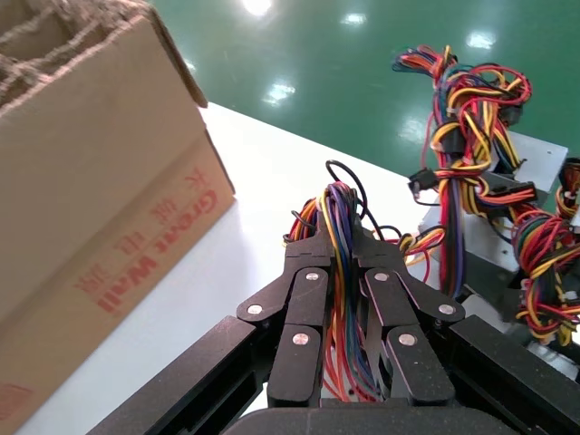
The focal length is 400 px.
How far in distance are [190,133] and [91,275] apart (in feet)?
0.61

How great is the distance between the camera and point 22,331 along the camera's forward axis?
1.300ft

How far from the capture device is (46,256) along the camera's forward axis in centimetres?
38.3

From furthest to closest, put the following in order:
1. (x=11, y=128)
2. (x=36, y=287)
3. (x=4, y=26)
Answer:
(x=4, y=26)
(x=36, y=287)
(x=11, y=128)

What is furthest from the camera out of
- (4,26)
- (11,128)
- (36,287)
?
(4,26)

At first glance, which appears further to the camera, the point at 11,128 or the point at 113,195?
the point at 113,195

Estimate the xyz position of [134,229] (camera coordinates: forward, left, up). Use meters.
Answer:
(0.449, 0.172, -0.014)

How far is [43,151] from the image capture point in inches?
13.40

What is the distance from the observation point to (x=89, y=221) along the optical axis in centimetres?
40.0

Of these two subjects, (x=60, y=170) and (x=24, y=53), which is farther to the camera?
(x=24, y=53)

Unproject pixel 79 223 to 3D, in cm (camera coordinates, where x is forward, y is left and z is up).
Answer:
(39.3, 20.4, -0.6)

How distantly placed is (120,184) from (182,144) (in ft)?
0.27

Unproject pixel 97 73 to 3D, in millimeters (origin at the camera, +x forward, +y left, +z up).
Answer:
(348, 165, 123)

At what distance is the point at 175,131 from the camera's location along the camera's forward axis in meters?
0.44

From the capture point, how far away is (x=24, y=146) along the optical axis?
0.33 meters

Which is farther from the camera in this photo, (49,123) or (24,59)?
(24,59)

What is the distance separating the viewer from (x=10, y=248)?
0.35 metres

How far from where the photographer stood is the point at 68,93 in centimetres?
33.7

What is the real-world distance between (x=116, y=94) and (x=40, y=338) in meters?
0.26

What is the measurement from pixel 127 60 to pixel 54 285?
23.1 centimetres

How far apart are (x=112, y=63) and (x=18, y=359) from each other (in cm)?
30.5

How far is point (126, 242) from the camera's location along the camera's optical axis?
448mm

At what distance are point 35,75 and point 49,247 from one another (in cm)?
16.3
